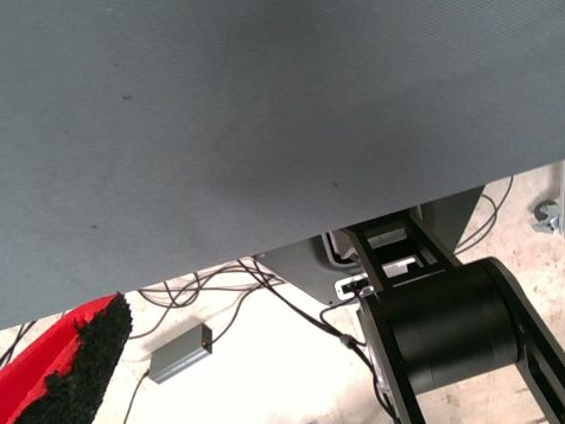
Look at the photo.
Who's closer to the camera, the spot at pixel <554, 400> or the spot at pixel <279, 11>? The spot at pixel <279, 11>, it seems.
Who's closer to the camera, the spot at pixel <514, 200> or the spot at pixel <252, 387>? The spot at pixel <514, 200>, it seems.
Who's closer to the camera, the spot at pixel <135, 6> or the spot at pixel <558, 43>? The spot at pixel <135, 6>, it seems.
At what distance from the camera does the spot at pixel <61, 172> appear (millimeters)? About 190 millimetres from the camera.
